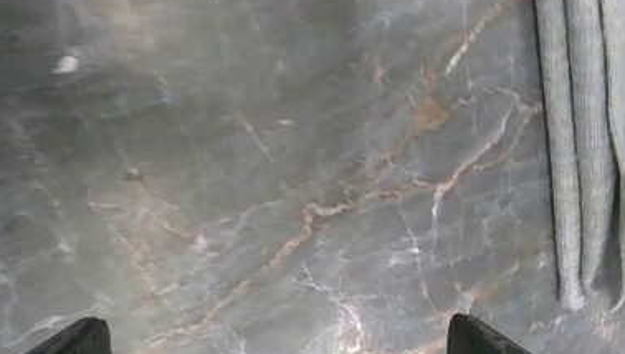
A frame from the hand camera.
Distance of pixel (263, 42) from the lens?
0.181 m
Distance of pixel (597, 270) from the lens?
0.293 m
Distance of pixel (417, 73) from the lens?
0.209 m
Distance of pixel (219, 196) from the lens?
0.189 m
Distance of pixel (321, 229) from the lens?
0.211 m
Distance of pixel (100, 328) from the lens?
0.140 m
